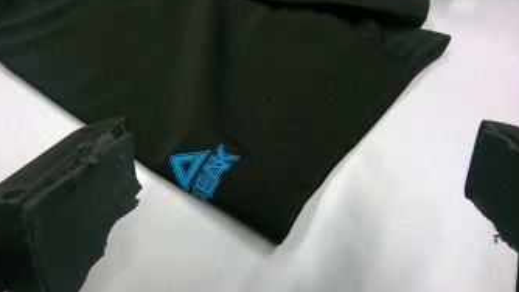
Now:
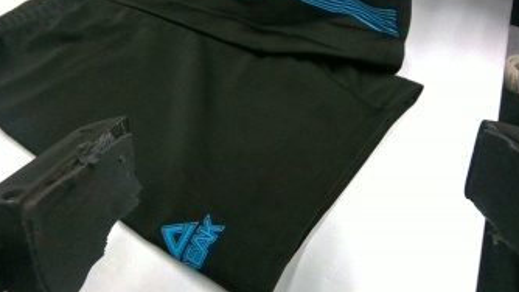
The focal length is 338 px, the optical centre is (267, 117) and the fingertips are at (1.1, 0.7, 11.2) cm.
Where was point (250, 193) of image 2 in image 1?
[267, 128]
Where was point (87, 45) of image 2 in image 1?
out of view
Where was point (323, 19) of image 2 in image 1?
out of view
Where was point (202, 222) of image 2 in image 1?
[215, 151]
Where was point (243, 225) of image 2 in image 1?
[258, 157]
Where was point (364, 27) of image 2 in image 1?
out of view
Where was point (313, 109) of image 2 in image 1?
[332, 56]
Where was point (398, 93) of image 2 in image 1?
[423, 44]
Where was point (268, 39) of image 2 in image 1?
out of view
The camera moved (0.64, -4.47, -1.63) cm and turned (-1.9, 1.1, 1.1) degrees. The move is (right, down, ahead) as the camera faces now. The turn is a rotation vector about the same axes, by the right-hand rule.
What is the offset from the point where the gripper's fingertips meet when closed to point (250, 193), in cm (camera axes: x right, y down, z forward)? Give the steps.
Same point in image 1: (267, 128)
Lens distortion: small
With the camera's turn undone = (267, 128) rotated by (1.9, -1.1, -1.1) degrees = (261, 117)
Disparity in y = 117 - 193 = -76 px
Pixels from centre = 117 - 117 = 0 px
Depth = (focal length × move down - pixels from centre × move ahead) / disparity = (338 × (-4.47) - 0 × (-1.63)) / (-76) = (-1510.86 - 0) / (-76) = -1510.86 / (-76) = 19.9 cm
Right of the camera = (x - centre x) × depth / focal length = (250 - 267) × 19.9 / 338 = -1.0 cm
Down from the camera = (y - centre y) × depth / focal length = (193 - 117) × 19.9 / 338 = 4.5 cm
From the fingertips = (right, down, depth) - fingertips = (-1.0, 4.5, 19.9) - (1.1, 0.7, 11.2) = (-2.1, 3.8, 8.7) cm
Is that point where the fingertips would close? no
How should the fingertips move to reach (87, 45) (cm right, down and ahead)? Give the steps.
Same point in image 1: out of view, so can't triangulate
Estimated depth ≈ 27.6 cm
Right of the camera = (x - centre x) × depth / focal length = (87 - 267) × 27.6 / 338 = -14.7 cm
Down from the camera = (y - centre y) × depth / focal length = (45 - 117) × 27.6 / 338 = -5.9 cm
From the fingertips = (right, down, depth) - fingertips = (-14.7, -5.9, 27.6) - (1.1, 0.7, 11.2) = (-15.8, -6.6, 16.4) cm
Is that point where the fingertips would close? no
